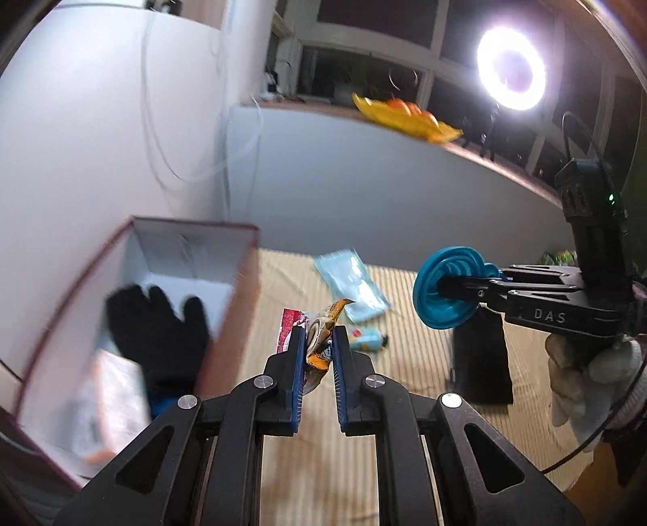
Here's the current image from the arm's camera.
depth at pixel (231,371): 20.6 cm
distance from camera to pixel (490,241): 65.9 cm
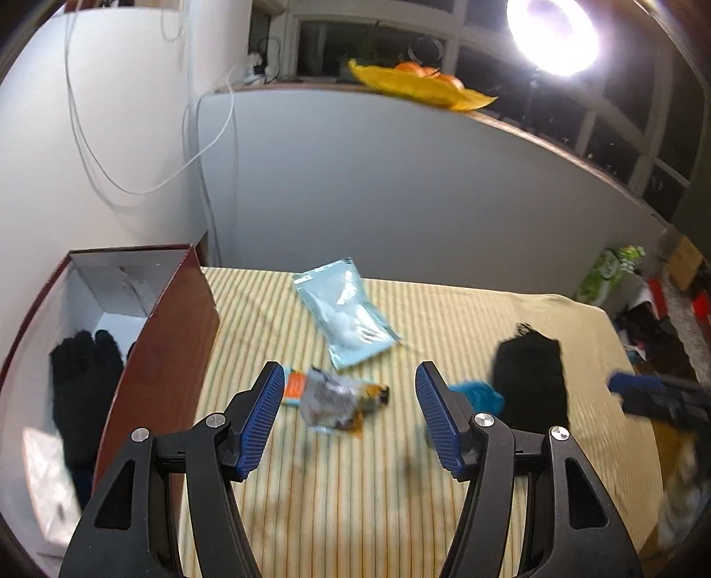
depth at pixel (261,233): 58.7 cm
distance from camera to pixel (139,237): 32.8 cm
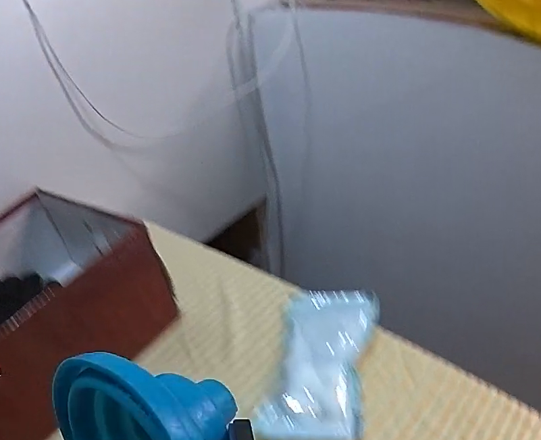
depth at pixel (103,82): 43.3 cm
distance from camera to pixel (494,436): 21.6 cm
